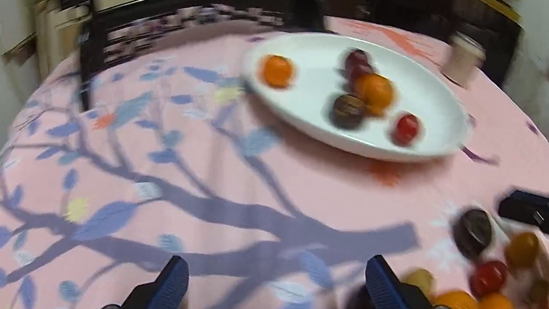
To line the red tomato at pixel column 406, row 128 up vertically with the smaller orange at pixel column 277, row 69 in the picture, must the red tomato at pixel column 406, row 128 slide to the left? yes
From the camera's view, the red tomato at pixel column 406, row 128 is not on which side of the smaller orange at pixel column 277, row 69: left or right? left
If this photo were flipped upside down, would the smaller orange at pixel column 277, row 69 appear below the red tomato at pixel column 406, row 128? yes
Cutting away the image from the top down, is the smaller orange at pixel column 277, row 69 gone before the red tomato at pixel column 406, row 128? yes
